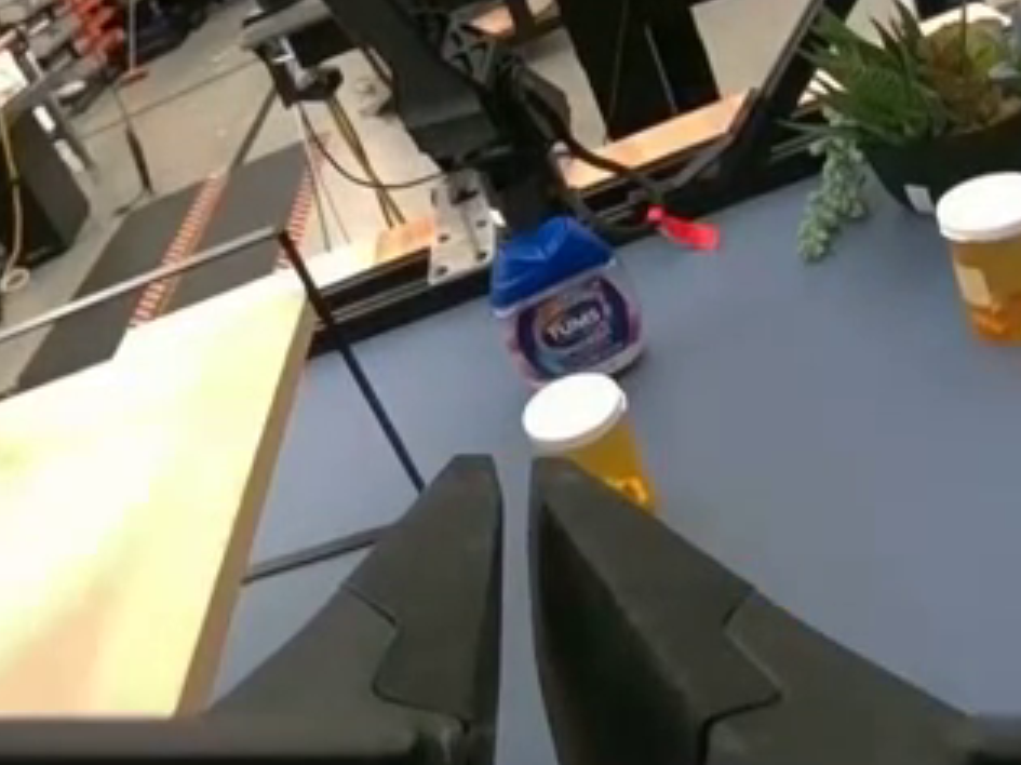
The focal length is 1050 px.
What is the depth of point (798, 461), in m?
0.464
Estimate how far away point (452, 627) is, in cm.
6.8
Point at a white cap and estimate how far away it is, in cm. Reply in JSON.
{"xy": [996, 209], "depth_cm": 45.5}
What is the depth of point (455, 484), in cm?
9.6
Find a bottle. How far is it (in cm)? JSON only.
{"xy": [562, 296], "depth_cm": 55.8}
